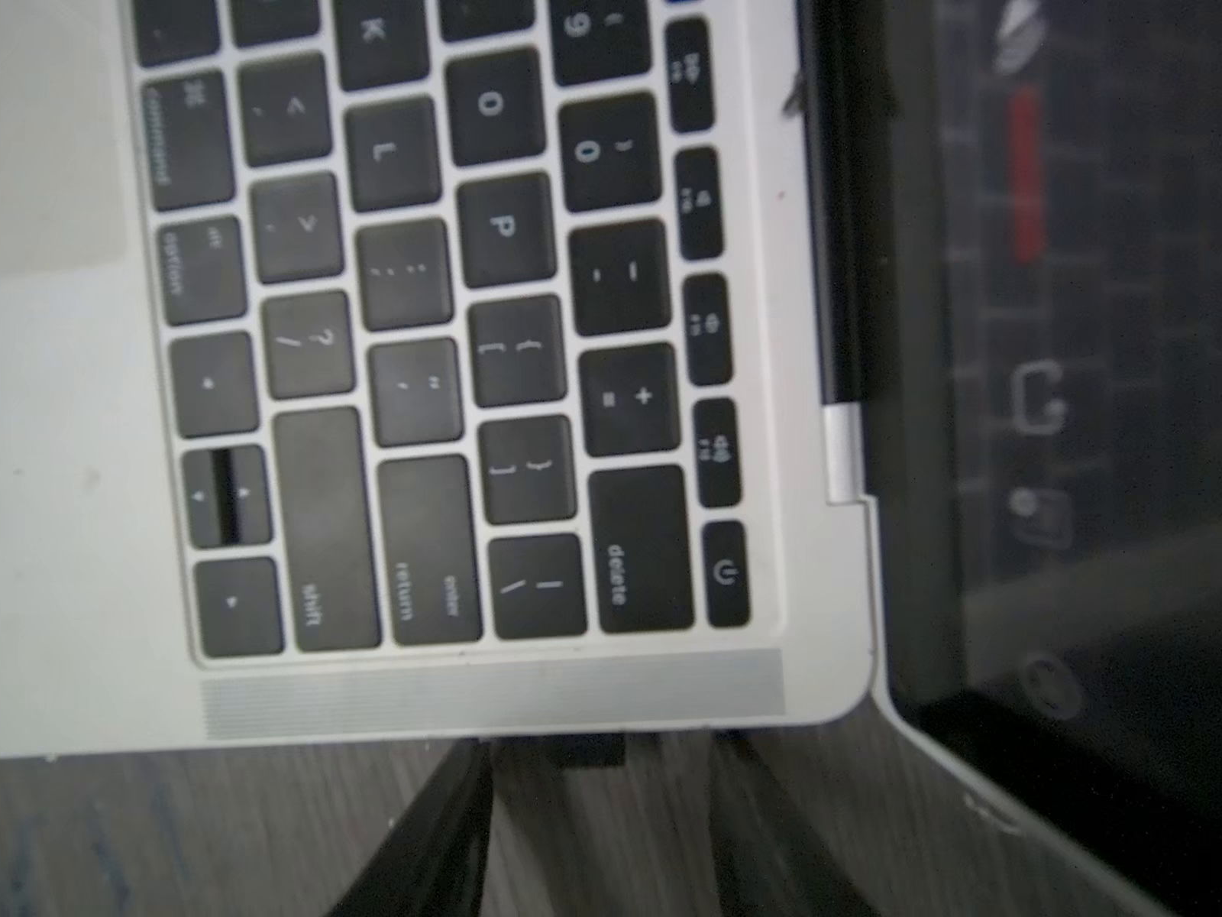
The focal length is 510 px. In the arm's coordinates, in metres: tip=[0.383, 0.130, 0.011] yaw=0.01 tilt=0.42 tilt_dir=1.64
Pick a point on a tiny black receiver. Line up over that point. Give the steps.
Tiny black receiver: at (585, 753)
Going straight down, the gripper lands at: (612, 755)
Error right in the picture ≈ -0.005 m
Error up in the picture ≈ 0.002 m
Picture right, in the arm's axes = (cos(yaw), sin(yaw)) = (cos(0.01), sin(0.01)) = (1.000, 0.010)
Picture up, in the arm's axes = (-sin(yaw), cos(yaw)) = (-0.010, 1.000)
Move = error right × picture right + error up × picture up = -0.005 × (1.000, 0.010) + 0.002 × (-0.010, 1.000) = (-0.005, 0.002) m
Goal = tip + move = (0.383, 0.130) + (-0.005, 0.002) = (0.378, 0.132) m
Distance to move = √((-0.005)² + 0.002²) = 0.005 m
Already lined up (within 0.02 m)? 0.005 < 0.02, so yes
